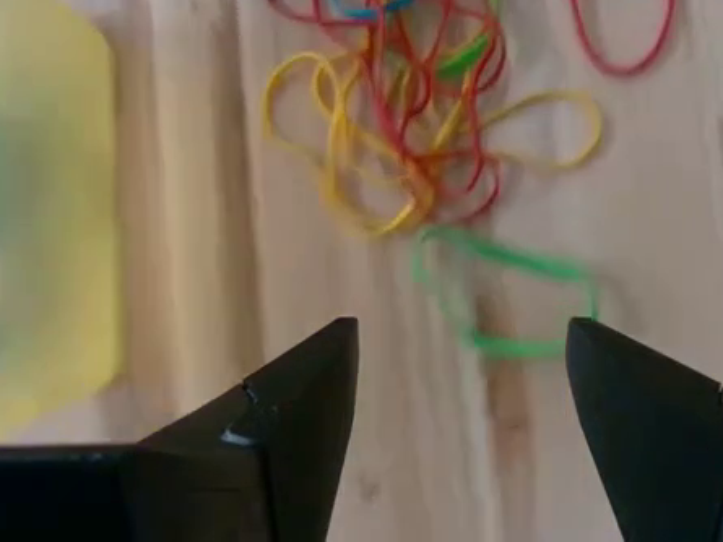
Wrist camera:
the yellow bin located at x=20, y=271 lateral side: Left
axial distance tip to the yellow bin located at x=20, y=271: 8cm
